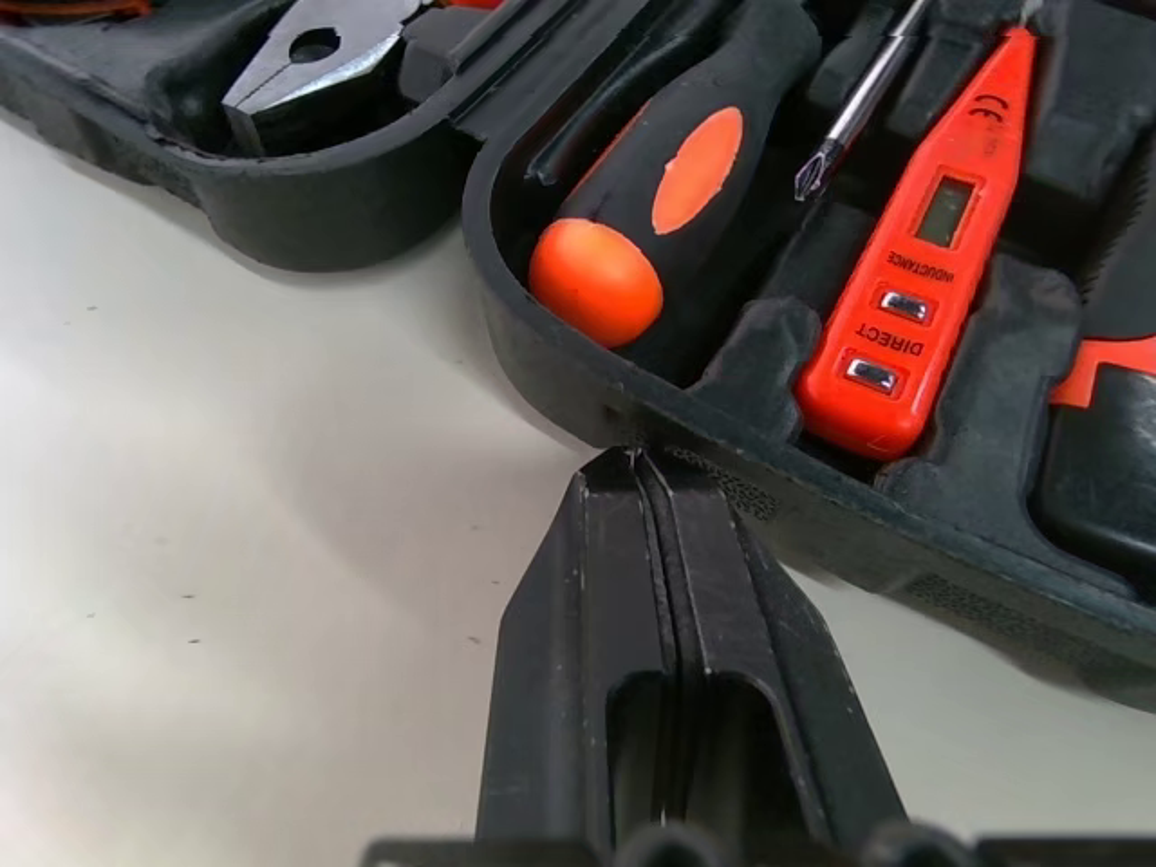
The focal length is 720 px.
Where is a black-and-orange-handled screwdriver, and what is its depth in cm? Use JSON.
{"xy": [627, 242], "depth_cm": 9.7}
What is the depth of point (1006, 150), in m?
0.111
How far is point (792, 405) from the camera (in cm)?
9.1
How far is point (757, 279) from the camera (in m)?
0.115
